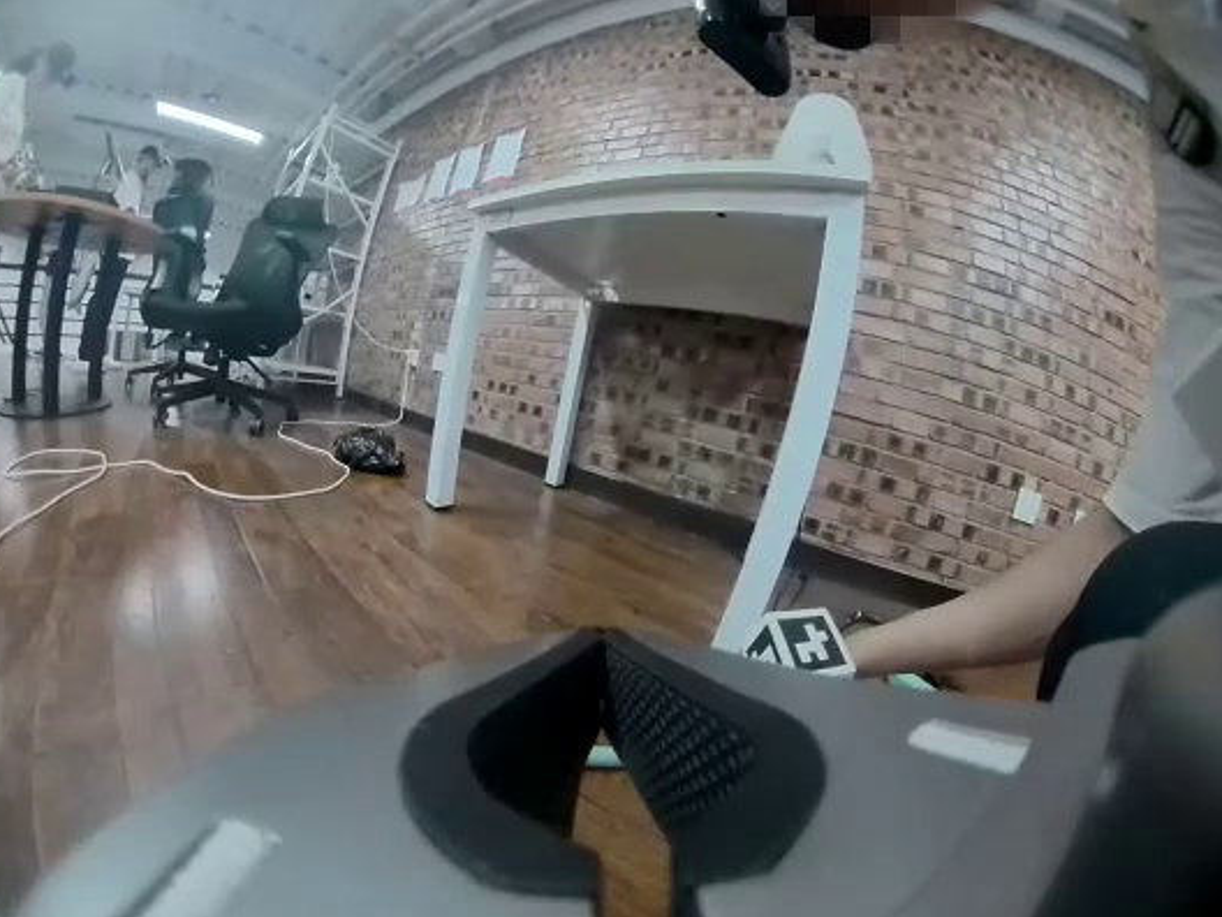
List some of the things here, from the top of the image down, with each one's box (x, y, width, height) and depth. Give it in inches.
- white metal rack: [268, 104, 132, 287], 87.1 in
- white paper sheet: [484, 127, 41, 54], 56.2 in
- white paper sheet: [449, 144, 35, 48], 61.4 in

